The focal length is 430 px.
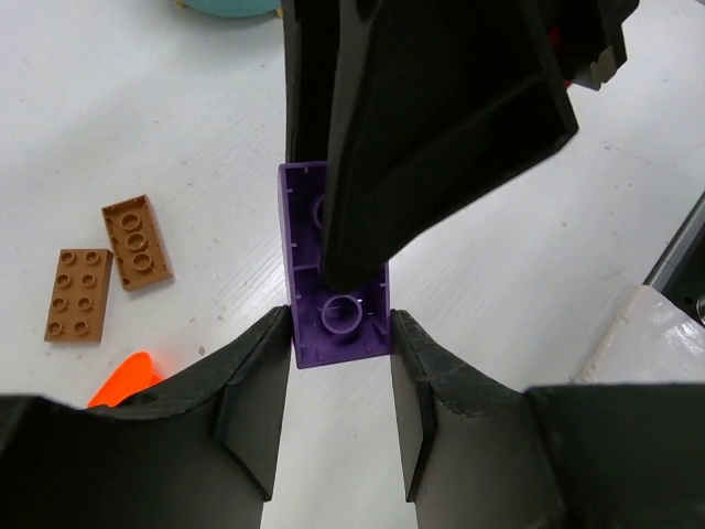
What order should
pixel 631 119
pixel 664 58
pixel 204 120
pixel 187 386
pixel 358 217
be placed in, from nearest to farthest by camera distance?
pixel 187 386 → pixel 358 217 → pixel 204 120 → pixel 631 119 → pixel 664 58

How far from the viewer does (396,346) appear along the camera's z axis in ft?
0.411

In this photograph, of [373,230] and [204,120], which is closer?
[373,230]

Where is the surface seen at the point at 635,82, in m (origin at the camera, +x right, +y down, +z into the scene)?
(0.258, -0.174, 0.393)

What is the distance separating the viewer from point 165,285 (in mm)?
299

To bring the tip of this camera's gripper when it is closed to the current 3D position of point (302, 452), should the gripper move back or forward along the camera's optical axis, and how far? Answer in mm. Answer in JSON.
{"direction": "forward", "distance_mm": 123}

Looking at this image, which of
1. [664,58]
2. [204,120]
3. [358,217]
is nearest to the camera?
[358,217]

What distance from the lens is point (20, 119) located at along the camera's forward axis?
13.02 inches

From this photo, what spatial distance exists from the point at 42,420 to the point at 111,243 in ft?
0.966

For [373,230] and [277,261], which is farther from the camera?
[277,261]

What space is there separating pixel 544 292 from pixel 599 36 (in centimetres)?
24.7

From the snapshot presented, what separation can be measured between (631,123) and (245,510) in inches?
17.05

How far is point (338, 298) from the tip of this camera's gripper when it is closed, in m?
0.018

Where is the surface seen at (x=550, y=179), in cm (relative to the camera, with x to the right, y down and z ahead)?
(16.0, -7.5, 35.2)

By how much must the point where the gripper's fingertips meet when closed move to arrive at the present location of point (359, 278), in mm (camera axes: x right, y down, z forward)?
(7, -14, -21)

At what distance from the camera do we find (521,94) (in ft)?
0.337

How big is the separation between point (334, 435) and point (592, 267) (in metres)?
0.231

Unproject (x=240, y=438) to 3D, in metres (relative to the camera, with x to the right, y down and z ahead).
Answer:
(-0.022, 0.033, 0.083)

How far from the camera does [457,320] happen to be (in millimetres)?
309

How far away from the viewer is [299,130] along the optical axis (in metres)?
0.127

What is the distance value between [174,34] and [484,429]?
1.395 feet

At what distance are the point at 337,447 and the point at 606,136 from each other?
339 millimetres

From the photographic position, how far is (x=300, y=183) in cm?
12.7

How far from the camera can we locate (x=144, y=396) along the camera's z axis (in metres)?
0.075

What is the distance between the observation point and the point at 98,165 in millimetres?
323

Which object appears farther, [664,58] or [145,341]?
[664,58]

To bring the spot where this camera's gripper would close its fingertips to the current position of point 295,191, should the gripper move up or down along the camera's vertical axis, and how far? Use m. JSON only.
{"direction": "up", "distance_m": 0.040}
